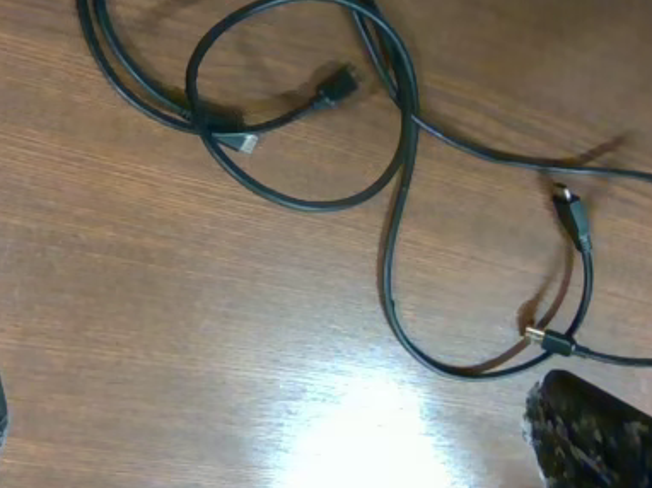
**Question:** tcp to the small plug near 570,207 along the approach axis, how far
A: 0.379 metres
B: 0.265 metres
C: 0.543 metres
**Answer:** B

**Question:** Before grasping the small plug near 570,207, does the gripper need to go left?
A: Yes
B: No
**Answer:** B

